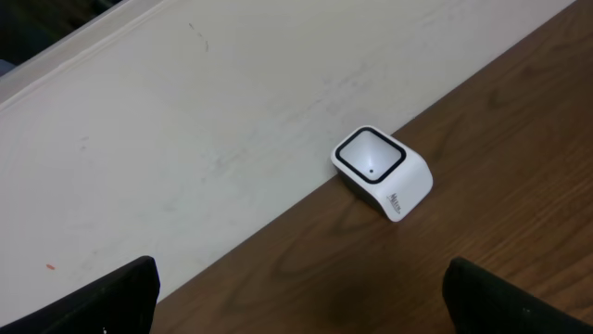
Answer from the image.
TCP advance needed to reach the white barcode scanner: 29 cm
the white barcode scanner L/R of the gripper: right
